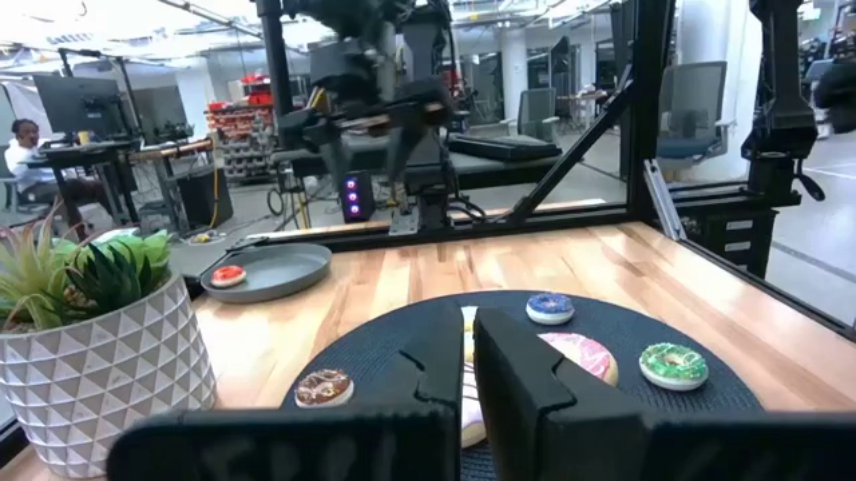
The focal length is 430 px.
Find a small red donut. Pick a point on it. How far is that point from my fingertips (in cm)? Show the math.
Where the fingertips would meet: at (471, 320), depth ≈ 11.0 cm
Small red donut: at (229, 275), depth ≈ 65.7 cm
Forward = object depth - fingertip depth = 65.7 - 11.0 = 54.7 cm
Right of the fingertips ≈ -31.8 cm
Down from the fingertips ≈ 2.9 cm
Straight-line distance = sqrt(forward^2 + right^2 + down^2) = sqrt(54.7^2 + (-31.8)^2 + 2.9^2) = 63.3 cm
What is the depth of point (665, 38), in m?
0.665
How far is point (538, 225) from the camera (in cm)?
77.3
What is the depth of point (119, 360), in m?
0.315
